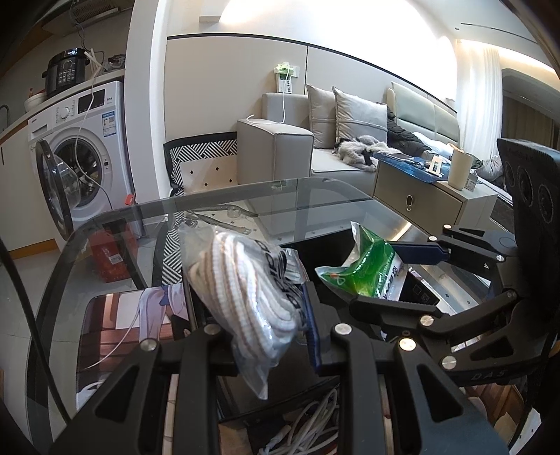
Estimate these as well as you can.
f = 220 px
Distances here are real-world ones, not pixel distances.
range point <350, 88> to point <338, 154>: 35 in
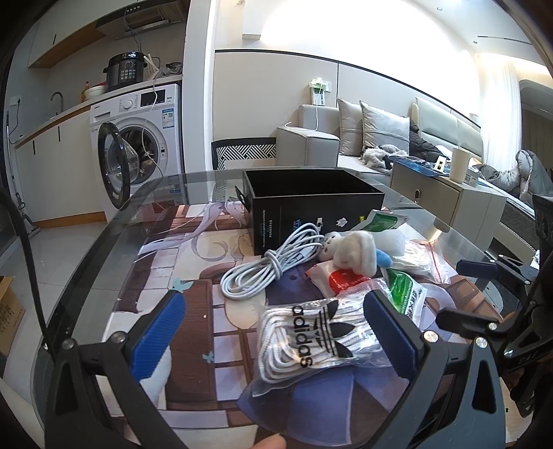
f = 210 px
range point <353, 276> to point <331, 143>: 37 in
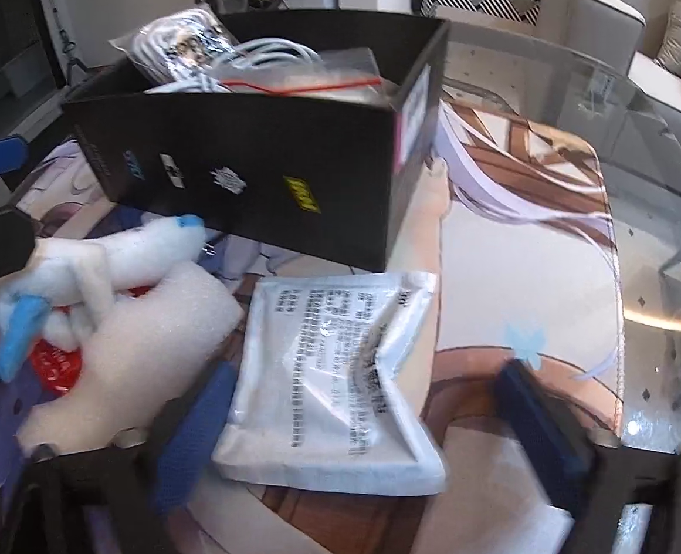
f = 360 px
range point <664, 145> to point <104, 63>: 97 in
